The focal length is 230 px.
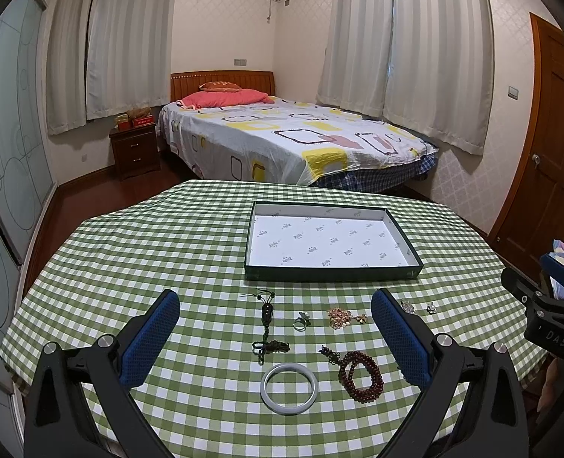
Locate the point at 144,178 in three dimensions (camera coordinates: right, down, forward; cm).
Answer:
(-126.2, -46.3, 183.1)

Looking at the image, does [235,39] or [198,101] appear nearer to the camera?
[198,101]

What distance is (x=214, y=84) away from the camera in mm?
1963

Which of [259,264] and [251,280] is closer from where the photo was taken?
[251,280]

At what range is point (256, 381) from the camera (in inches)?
9.44

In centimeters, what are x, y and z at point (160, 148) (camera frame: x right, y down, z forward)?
(-131.5, -87.5, 216.7)

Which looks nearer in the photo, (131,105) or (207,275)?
(207,275)

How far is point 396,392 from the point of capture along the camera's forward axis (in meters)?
0.222

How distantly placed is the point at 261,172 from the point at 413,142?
3.887 feet

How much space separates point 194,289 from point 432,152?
179.8cm

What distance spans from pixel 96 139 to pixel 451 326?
109.87 inches

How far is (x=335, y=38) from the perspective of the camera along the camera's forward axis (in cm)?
162.1

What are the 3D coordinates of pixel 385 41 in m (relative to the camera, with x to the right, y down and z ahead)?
(0.878, -1.549, 1.311)

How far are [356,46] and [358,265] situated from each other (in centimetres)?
208.8

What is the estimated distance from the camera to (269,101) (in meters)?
2.190

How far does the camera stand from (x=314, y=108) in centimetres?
197.1

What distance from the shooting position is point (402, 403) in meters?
0.206

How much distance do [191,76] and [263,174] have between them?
2015 mm

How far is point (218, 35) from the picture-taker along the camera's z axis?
6.253 ft

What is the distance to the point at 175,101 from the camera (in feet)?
6.538

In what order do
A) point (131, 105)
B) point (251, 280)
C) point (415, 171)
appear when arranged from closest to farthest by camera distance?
point (251, 280), point (415, 171), point (131, 105)

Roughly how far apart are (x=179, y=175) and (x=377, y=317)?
6.890ft

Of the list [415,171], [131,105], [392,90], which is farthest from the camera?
[131,105]
